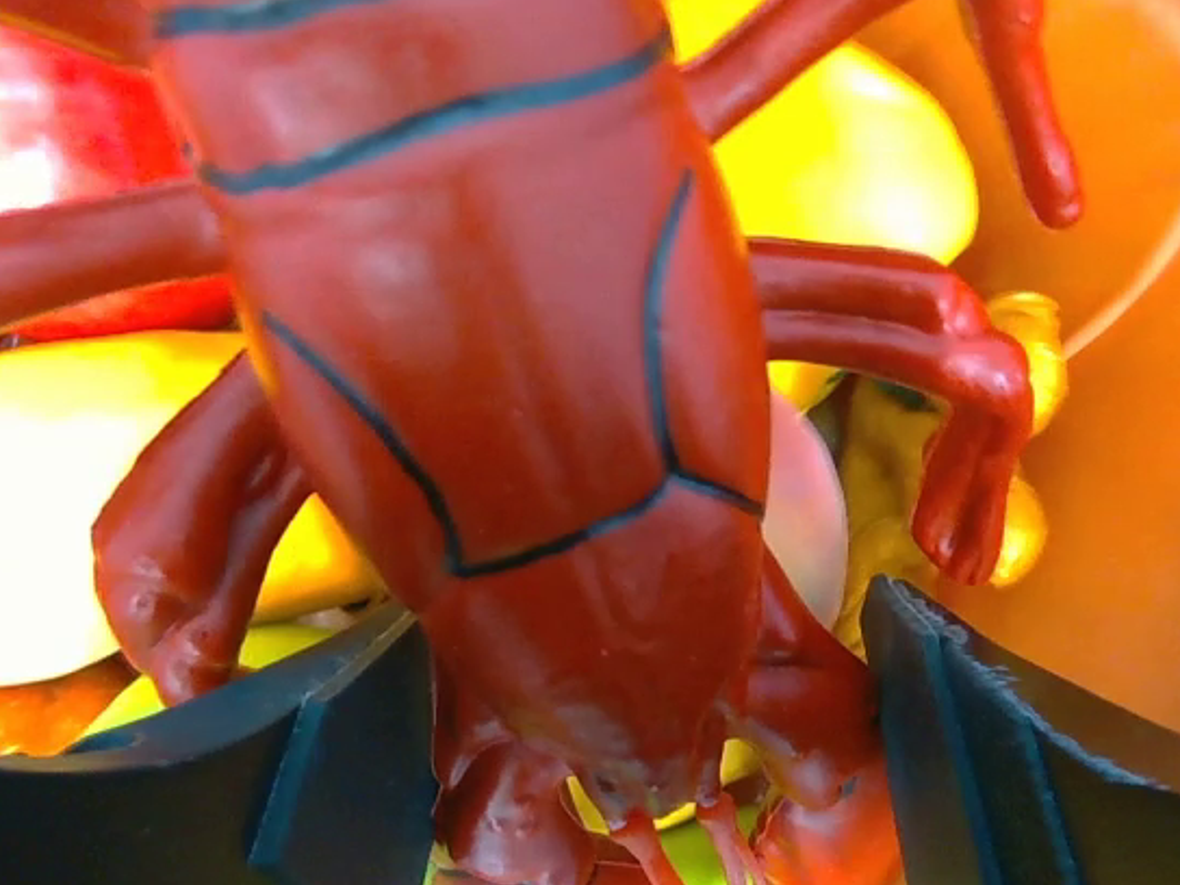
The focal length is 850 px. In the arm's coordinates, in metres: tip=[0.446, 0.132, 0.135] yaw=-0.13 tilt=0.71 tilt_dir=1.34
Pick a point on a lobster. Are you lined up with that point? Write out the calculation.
Lobster: at (454, 183)
Where the gripper would land if lowered straight down: (666, 600)
Gap right in the image ≈ -0.021 m
Gap up in the image ≈ 0.056 m
Image right, in the arm's axes = (cos(yaw), sin(yaw)) = (cos(-0.13), sin(-0.13)) = (0.992, -0.130)
Image up, in the arm's axes = (-sin(yaw), cos(yaw)) = (0.130, 0.992)
Move = gap right × image right + gap up × image up = -0.021 × (0.992, -0.130) + 0.056 × (0.130, 0.992) = (-0.014, 0.058) m
New position = tip + move = (0.446, 0.132) + (-0.014, 0.058) = (0.432, 0.190) m
Distance to move = √((-0.014)² + 0.058²) = 0.060 m
Lined up (within 0.02 m)? 0.060 ≥ 0.02, so no
